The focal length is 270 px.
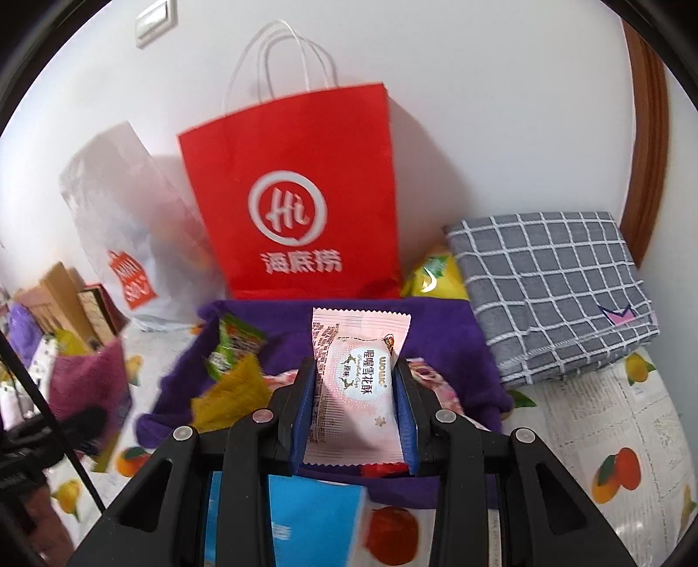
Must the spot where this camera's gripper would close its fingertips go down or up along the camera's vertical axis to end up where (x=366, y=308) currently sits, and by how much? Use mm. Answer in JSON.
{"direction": "up", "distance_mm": 23}

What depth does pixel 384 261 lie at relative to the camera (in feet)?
0.962

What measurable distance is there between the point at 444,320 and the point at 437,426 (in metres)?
0.231

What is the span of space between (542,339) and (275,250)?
0.312 m

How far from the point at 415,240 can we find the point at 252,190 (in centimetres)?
24.0

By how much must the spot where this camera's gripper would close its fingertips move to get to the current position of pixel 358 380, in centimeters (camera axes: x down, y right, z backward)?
(-0.4, 0.1, 3.0)

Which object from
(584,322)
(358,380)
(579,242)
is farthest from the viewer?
(579,242)

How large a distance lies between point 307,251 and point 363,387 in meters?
0.218

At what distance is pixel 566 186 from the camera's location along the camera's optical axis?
0.981ft

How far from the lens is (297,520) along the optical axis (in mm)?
116

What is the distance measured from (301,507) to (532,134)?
0.476m

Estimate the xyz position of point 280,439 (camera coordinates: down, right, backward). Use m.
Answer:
(0.041, -0.021, -0.068)

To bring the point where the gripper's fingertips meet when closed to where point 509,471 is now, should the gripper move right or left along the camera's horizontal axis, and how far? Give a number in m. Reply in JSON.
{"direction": "right", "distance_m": 0.043}

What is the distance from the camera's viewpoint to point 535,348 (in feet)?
0.734

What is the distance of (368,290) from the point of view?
317 mm

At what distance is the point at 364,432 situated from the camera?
0.312ft

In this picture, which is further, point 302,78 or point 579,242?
point 579,242

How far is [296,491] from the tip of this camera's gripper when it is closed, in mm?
92

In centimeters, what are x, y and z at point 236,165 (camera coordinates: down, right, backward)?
(-13.4, -12.0, -23.3)

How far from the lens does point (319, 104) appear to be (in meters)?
0.195

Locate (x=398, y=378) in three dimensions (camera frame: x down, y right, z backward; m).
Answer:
(0.032, 0.017, -0.101)

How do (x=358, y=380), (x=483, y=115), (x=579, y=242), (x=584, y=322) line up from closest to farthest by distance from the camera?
1. (x=358, y=380)
2. (x=584, y=322)
3. (x=483, y=115)
4. (x=579, y=242)

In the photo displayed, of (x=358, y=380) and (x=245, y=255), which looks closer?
(x=358, y=380)

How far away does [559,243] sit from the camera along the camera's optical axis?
0.975 feet

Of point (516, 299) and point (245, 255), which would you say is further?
point (245, 255)

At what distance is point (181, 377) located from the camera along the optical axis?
25.1 cm

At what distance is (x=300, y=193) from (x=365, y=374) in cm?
20.8
